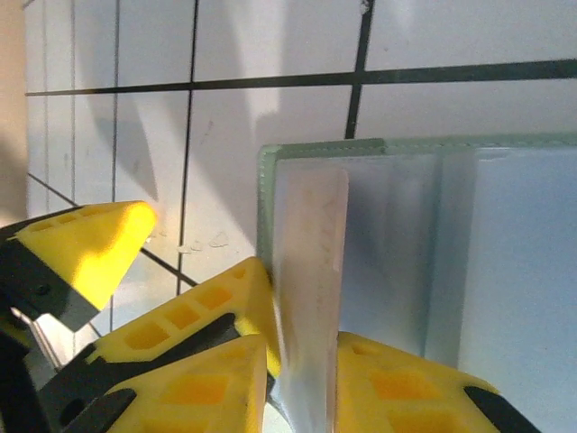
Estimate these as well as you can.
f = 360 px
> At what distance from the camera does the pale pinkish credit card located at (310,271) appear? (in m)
approx. 0.104 meters
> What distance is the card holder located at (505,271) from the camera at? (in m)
approx. 0.083 meters
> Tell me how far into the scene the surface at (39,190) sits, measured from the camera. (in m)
approx. 0.432 meters
